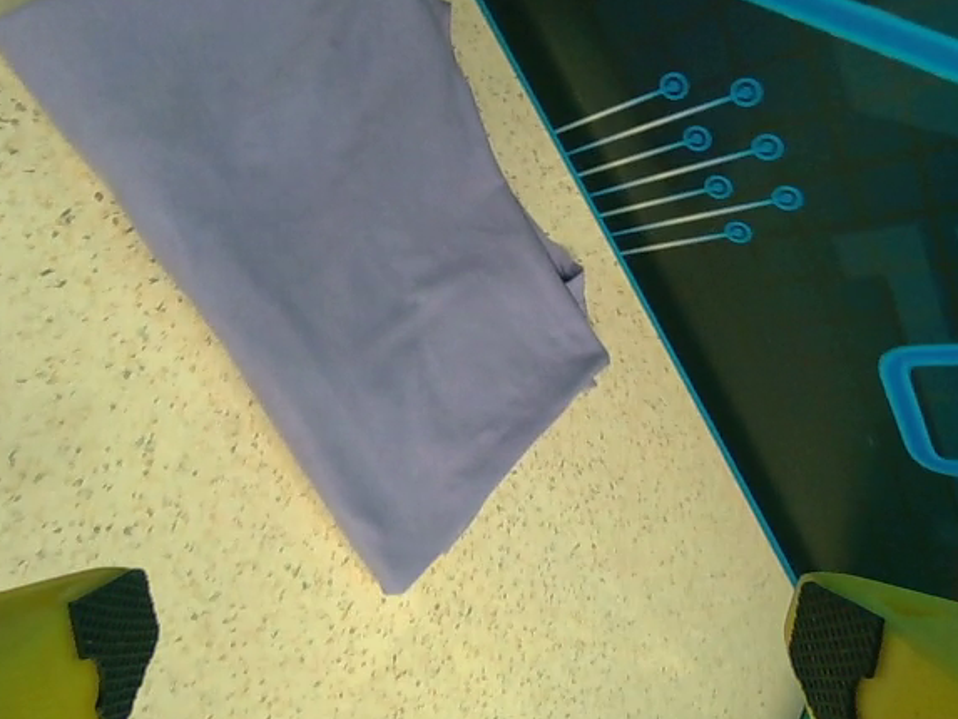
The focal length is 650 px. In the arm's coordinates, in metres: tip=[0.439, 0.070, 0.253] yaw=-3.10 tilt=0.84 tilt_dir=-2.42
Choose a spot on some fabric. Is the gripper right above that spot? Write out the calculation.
Fabric: pixel (276, 116)
Going straight down, the gripper lands at: (103, 450)
Error right in the image ~ 0.070 m
Error up in the image ~ 0.155 m
Image right, in the arm's axes = (cos(yaw), sin(yaw)) = (cos(-3.10), sin(-3.10)) = (-0.999, -0.042)
Image up, in the arm's axes = (-sin(yaw), cos(yaw)) = (0.042, -0.999)
Move = error right * image right + error up * image up = 0.070 * (-0.999, -0.042) + 0.155 * (0.042, -0.999) = (-0.063, -0.158) m
New position = tip + move = (0.439, 0.070) + (-0.063, -0.158) = (0.376, -0.088) m
Distance to move = sqrt((-0.063)**2 + (-0.158)**2) = 0.170 m
Lined up (within 0.02 m)? 0.170 >= 0.02, so no
